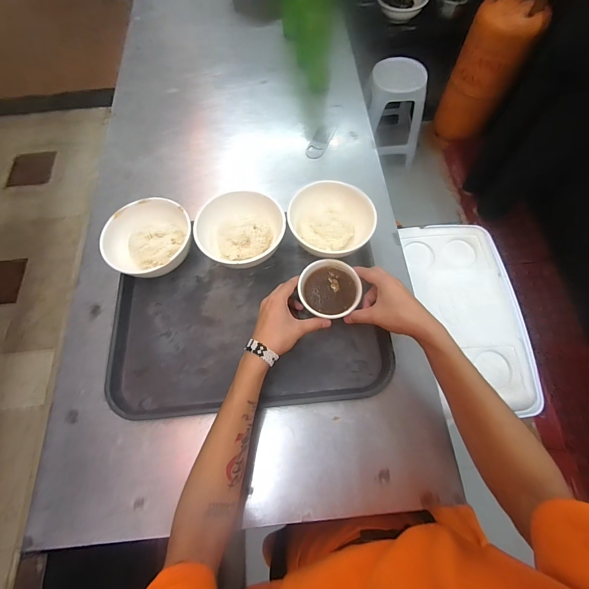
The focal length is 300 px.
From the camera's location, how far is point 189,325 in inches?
20.31

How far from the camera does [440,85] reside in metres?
1.72

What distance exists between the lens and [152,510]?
42.1 centimetres

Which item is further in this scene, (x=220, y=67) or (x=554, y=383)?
(x=554, y=383)

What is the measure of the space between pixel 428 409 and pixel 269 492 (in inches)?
10.32

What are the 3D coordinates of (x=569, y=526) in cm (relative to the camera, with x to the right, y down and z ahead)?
(24.6, 20.8, 27.1)

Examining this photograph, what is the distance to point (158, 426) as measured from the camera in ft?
1.52

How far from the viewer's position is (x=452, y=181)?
180.3 centimetres

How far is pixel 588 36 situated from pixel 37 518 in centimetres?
211.2

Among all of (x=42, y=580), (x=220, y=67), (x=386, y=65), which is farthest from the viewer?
(x=386, y=65)

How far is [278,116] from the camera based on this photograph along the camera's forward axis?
735 millimetres

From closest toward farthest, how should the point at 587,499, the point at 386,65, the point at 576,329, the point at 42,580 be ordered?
the point at 42,580
the point at 587,499
the point at 576,329
the point at 386,65

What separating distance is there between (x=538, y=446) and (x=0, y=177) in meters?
3.02

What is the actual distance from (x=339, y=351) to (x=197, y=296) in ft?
0.86

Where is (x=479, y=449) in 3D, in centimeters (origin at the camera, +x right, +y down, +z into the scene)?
(22.9, 19.2, 37.6)

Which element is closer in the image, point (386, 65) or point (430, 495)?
point (430, 495)

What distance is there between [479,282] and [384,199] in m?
0.32

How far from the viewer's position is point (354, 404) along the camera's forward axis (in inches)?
18.34

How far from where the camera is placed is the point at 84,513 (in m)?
0.42

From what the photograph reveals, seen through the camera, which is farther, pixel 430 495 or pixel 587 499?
pixel 587 499

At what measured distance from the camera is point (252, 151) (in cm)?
68.6

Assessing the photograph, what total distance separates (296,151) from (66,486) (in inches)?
28.51

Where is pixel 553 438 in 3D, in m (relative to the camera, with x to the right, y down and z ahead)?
(1.081, 0.603, 1.269)
